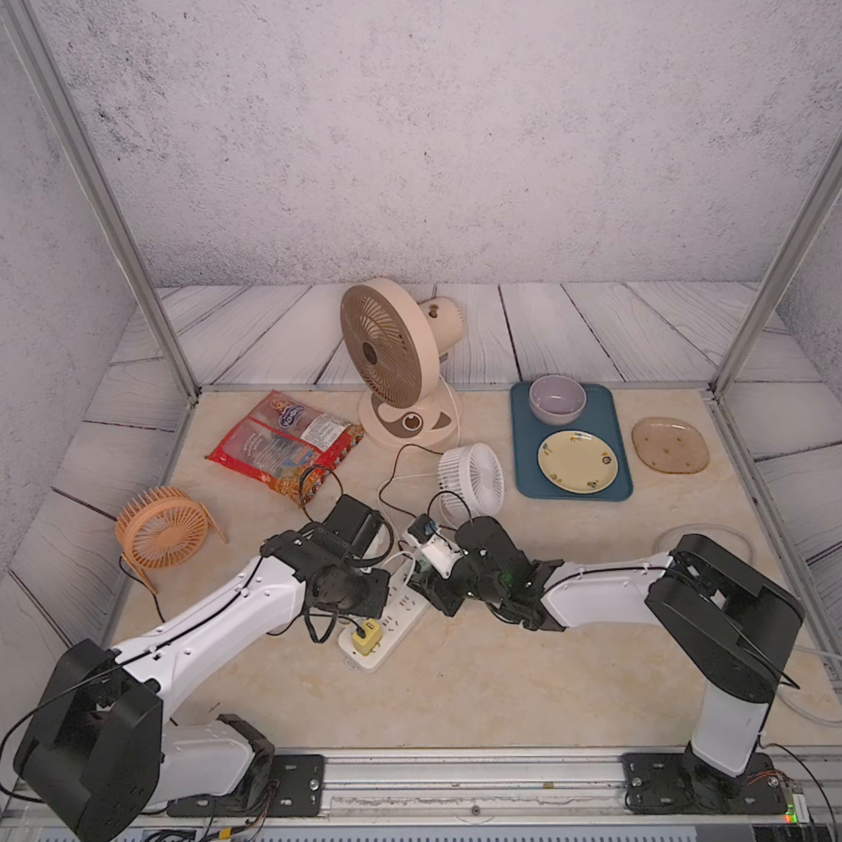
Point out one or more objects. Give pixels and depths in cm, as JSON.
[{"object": "brown glass plate", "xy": [670, 446], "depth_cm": 112.7}, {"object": "teal tray", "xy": [599, 415], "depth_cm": 116.4}, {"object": "yellow round plate", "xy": [571, 459], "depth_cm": 109.4}, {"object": "purple bowl", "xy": [557, 399], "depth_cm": 116.5}, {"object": "orange small fan", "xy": [159, 526], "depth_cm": 88.9}, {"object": "orange fan black cable", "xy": [138, 577], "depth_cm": 91.1}]
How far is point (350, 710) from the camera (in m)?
0.81
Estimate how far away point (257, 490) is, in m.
1.05
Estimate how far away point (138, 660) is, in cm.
44.5
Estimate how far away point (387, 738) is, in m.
0.79
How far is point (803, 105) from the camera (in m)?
0.84
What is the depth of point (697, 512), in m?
1.03
